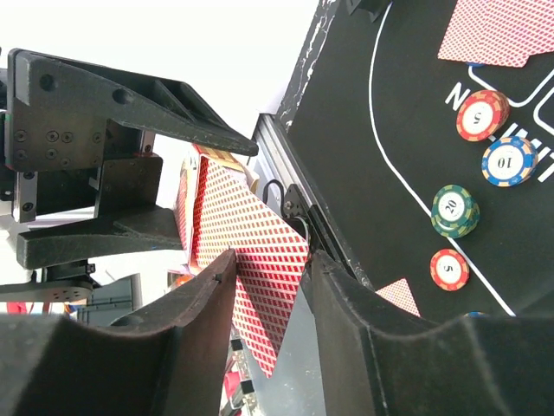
Query: Estimate how far the spot at pixel column 346, row 43 lies from the spot at pixel column 265, row 213 in the physical scene.
[A] 440 millimetres [B] 277 millimetres [C] 700 millimetres
Result: [A]
Query: Which is nearest the camera out of the spot at pixel column 265, row 213 and the spot at pixel column 346, row 43?
[A] the spot at pixel column 346, row 43 [B] the spot at pixel column 265, row 213
Result: [B]
Query: The spot at pixel column 480, row 94 — depth?
[A] 291 millimetres [B] 181 millimetres [C] 112 millimetres
Result: [A]
Query: I need to know which of the spot at pixel column 94, row 168 and the spot at pixel column 446, row 184 is farther from the camera.
[A] the spot at pixel column 446, row 184 [B] the spot at pixel column 94, row 168
Result: [A]
Query: What is the true 3D distance from the spot at pixel column 312, row 385 to the spot at pixel column 480, row 94?
[A] 507 millimetres [B] 976 millimetres
Result: [A]
